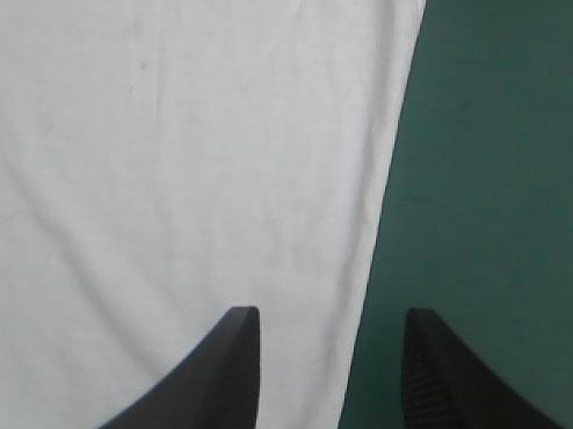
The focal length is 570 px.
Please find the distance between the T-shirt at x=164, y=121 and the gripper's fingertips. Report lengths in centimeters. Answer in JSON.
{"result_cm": 22.1}
